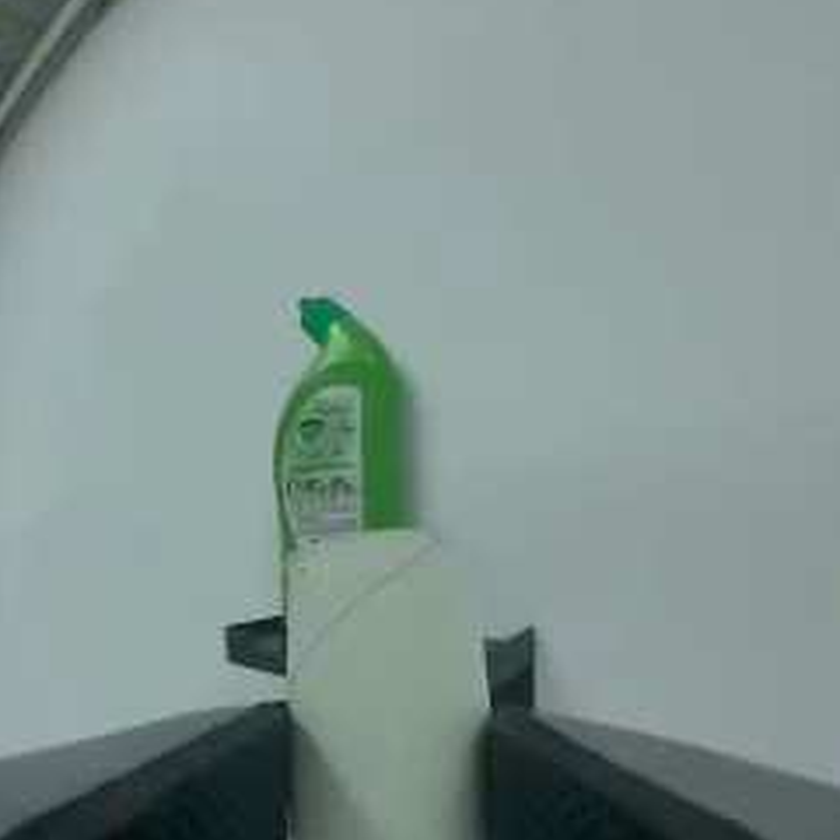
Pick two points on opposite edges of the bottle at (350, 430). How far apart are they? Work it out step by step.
Actual size ≈ 8.5 cm
Edge pixels: (278, 430), (404, 430)
Size in pixels = 404 − 278 = 126 px
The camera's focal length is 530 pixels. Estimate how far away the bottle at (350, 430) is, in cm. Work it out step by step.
Depth = focal length × actual size / size in pixels = 530 × 8.5 / 126 = 35.8 cm
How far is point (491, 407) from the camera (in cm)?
32.2
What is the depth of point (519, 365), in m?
0.314
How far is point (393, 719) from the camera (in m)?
0.104
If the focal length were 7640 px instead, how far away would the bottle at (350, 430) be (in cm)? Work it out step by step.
Depth = focal length × actual size / size in pixels = 7640 × 8.5 / 126 = 515.4 cm
